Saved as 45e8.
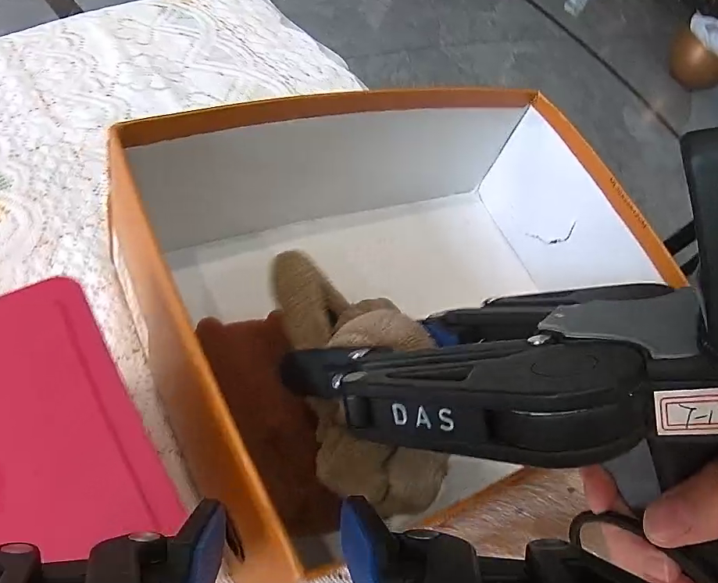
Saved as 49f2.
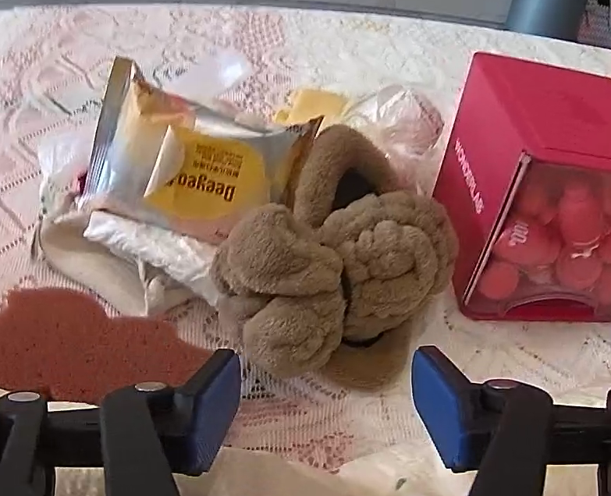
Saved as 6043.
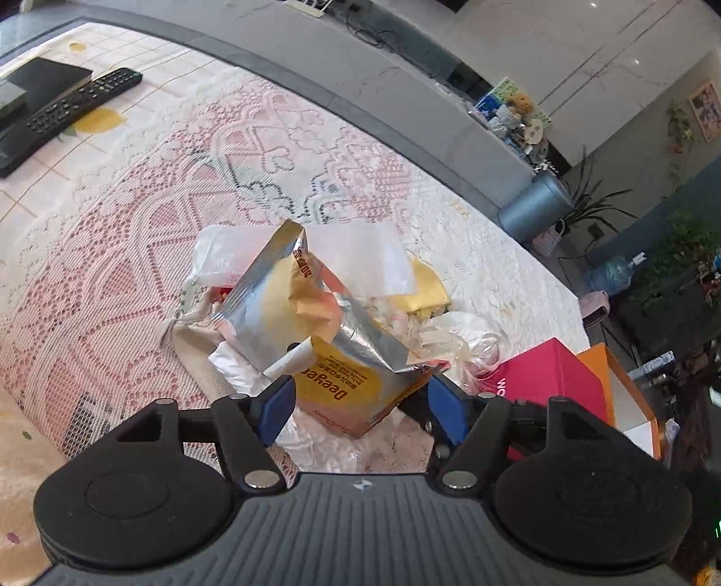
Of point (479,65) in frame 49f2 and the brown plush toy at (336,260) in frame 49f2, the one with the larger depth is point (479,65) in frame 49f2.
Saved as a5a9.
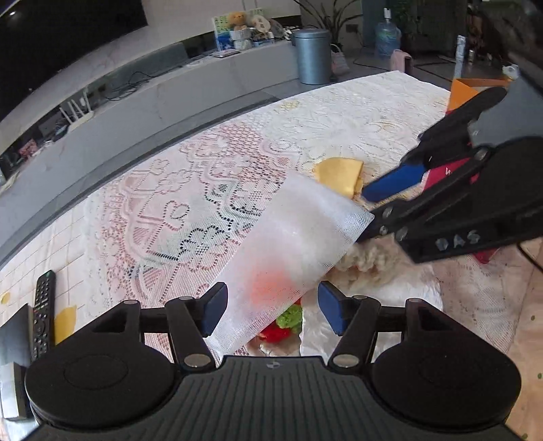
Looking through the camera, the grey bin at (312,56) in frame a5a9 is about one thousand three hundred fifty-two millimetres away.
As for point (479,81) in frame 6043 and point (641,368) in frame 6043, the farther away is point (641,368) in frame 6043.
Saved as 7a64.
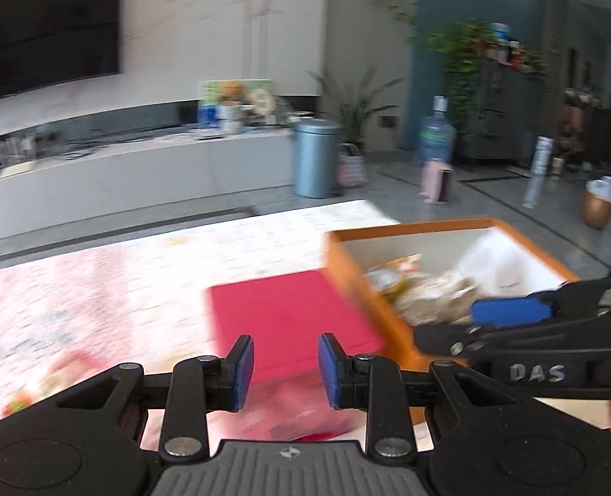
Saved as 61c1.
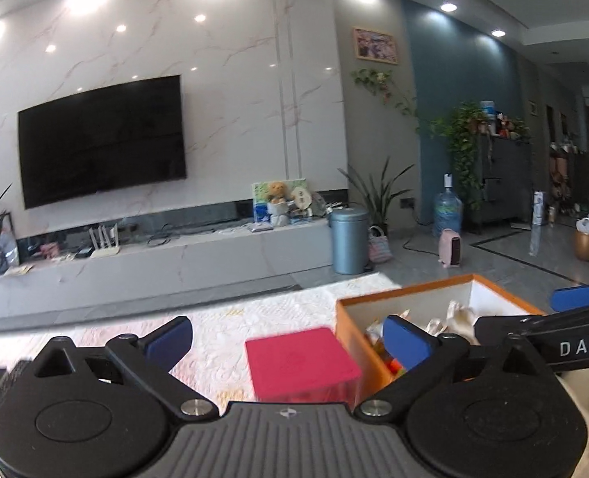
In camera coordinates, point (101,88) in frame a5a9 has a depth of one thousand one hundred sixty-two millimetres.
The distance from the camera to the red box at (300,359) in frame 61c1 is three hundred thirteen millimetres.
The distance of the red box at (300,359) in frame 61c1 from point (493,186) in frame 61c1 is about two thousand eight hundred eighty-six millimetres.
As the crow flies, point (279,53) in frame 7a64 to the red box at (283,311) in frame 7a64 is one thousand nine hundred forty-five millimetres.
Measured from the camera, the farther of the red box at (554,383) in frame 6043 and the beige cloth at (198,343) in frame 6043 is the red box.
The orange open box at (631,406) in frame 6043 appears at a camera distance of three hundred ninety-two millimetres.
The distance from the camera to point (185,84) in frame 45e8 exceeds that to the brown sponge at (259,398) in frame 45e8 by one hundred fifty-three millimetres.
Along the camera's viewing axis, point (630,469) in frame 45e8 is one hundred sixty-five millimetres out.
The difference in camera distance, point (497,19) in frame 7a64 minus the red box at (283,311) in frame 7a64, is two thousand one hundred twenty-two millimetres.
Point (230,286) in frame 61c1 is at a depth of one thousand eight hundred forty-five millimetres.
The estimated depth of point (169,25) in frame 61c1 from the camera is one thousand five hundred seventy millimetres.
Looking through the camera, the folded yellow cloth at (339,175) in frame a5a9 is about two hundred ninety millimetres away.
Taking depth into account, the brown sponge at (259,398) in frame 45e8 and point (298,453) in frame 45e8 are thirty-two millimetres apart.
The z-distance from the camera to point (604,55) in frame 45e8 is one thousand eight hundred seventy-eight millimetres.
